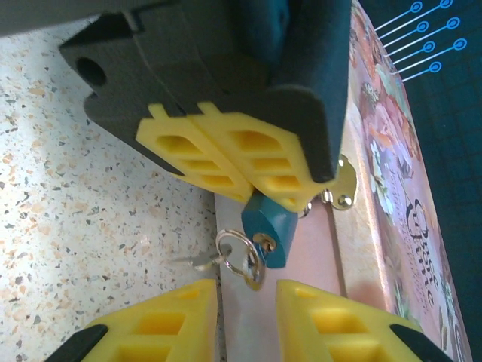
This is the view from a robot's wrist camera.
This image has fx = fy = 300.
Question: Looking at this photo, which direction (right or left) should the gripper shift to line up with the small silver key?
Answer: Left.

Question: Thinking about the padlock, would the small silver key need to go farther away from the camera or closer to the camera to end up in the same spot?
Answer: Closer.

